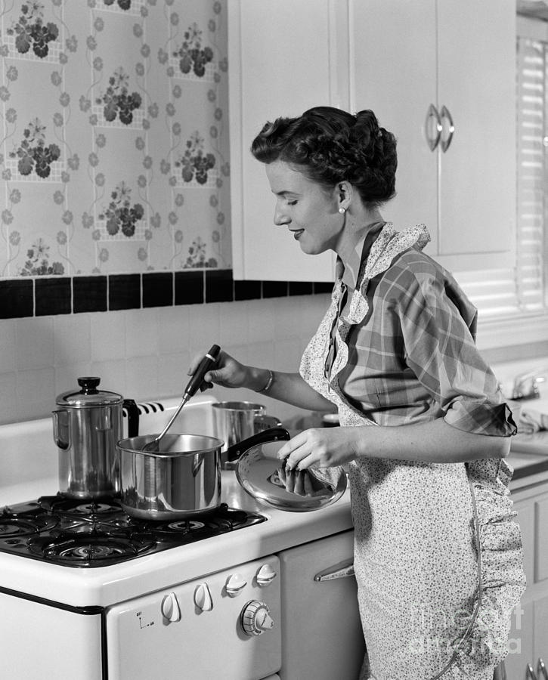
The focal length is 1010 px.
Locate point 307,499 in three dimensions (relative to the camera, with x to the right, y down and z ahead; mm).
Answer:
(62, 297, 1875)

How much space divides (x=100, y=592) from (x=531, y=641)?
4.39 ft

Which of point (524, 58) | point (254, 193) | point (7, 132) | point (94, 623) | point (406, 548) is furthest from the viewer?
point (524, 58)

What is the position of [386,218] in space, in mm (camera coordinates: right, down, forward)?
(280, -302, 2502)

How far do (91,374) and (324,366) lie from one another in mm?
721

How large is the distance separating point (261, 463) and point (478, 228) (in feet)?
3.59

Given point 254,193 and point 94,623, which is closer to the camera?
point 94,623

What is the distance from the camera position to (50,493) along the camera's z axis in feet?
6.93

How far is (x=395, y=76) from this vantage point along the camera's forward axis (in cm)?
245

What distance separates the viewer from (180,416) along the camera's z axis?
8.16 ft

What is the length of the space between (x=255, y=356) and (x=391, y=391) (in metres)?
1.02

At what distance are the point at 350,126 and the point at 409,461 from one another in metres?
0.60

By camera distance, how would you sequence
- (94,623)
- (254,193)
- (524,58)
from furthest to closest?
(524,58), (254,193), (94,623)

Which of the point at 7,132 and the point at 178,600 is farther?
the point at 7,132

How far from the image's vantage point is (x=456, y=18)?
2605 mm

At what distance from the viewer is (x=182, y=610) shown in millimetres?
1608

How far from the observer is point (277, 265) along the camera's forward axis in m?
2.56

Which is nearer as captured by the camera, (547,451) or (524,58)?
(547,451)

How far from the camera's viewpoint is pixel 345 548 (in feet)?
6.36

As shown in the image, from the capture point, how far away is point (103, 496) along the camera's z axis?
6.66 feet

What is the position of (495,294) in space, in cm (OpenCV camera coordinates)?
(82, -17, 373)

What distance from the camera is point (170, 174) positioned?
253cm

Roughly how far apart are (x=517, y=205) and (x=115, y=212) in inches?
74.1
